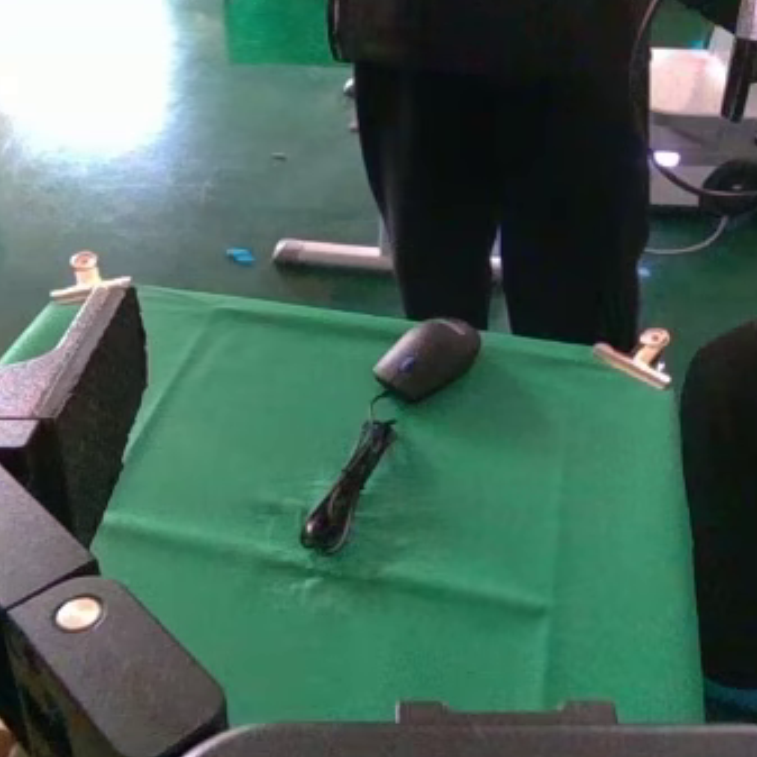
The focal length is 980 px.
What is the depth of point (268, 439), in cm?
76.4
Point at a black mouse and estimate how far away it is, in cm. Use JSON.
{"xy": [425, 362], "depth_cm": 80.2}
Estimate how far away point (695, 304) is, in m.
2.244
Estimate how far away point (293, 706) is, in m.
0.583
